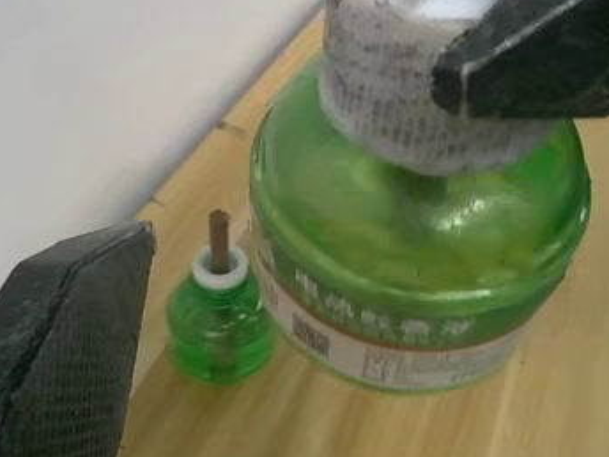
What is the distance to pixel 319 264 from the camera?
92 mm

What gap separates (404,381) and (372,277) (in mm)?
23

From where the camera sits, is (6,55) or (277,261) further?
(6,55)

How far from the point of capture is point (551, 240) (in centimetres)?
9.3

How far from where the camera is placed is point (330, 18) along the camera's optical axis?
0.243 feet

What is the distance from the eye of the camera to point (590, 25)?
2.39 inches

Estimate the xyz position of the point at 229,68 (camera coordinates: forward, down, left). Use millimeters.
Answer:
(425, -97, 46)

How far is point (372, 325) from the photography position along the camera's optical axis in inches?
3.71

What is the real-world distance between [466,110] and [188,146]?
1.169ft

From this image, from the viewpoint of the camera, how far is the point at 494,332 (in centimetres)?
9.6

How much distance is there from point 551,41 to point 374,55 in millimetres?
17

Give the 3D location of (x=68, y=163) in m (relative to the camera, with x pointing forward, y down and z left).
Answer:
(0.310, -0.028, 0.103)

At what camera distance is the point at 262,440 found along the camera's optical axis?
269mm

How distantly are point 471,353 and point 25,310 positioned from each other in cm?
5.8

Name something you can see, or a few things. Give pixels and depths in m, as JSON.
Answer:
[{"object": "old liquid bottle", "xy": [215, 330], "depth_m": 0.285}]

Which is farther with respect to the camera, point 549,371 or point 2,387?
point 549,371

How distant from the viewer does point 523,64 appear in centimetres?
6.2

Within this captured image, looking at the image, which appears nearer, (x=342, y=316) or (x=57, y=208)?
(x=342, y=316)
